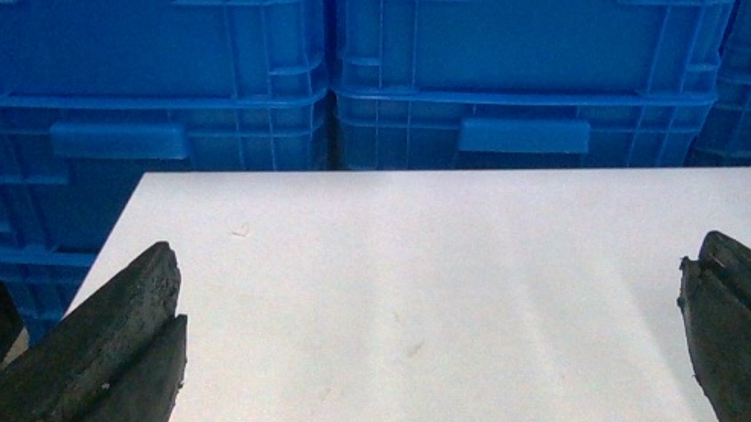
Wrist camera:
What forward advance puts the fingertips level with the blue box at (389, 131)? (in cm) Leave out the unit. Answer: 36.7
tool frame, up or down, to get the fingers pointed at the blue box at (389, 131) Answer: down
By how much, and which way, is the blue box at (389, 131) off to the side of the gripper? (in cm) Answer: 0.4 left
